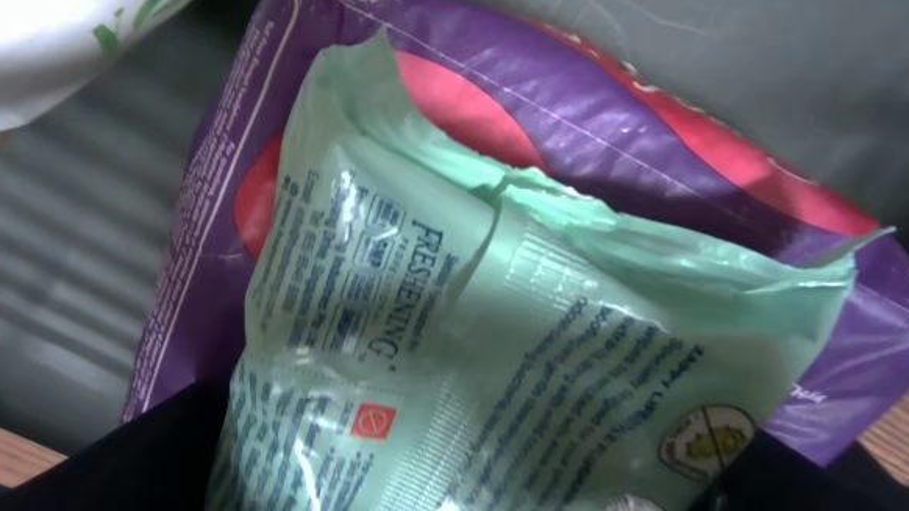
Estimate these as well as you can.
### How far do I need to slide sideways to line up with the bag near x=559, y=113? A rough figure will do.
2cm to the right.

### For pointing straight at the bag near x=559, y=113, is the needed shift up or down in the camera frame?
Up.

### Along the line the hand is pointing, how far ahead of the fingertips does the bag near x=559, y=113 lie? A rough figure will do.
Approximately 1cm.

